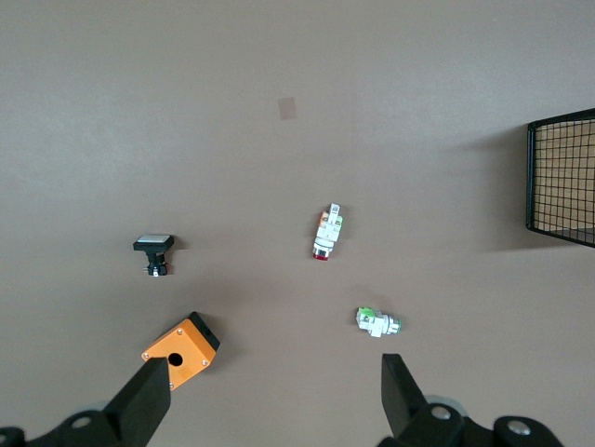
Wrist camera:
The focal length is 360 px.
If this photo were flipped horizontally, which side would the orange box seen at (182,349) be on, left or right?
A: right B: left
A
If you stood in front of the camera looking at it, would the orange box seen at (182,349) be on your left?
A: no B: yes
A
